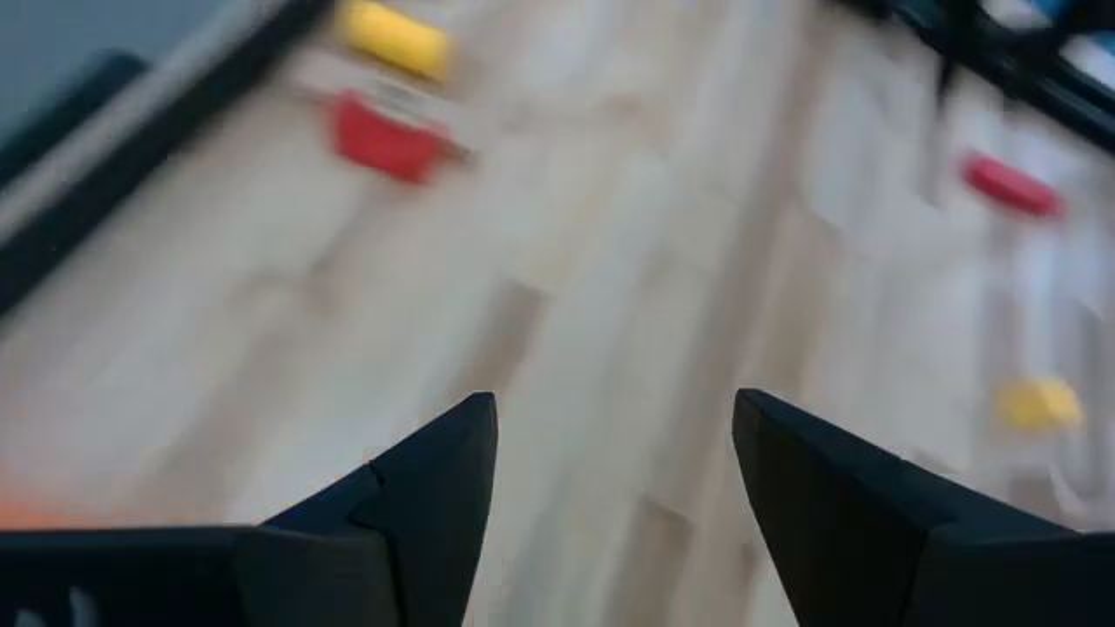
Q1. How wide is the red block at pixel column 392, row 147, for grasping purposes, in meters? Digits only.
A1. 0.033

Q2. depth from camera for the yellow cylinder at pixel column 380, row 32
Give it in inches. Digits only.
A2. 14.3

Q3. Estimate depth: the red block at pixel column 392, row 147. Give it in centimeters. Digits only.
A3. 34.4

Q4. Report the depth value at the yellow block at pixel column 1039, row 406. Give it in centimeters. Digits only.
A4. 39.7

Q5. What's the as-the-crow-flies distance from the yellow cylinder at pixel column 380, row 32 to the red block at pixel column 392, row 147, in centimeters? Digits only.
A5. 8.4

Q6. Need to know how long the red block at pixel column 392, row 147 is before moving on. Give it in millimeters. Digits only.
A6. 62

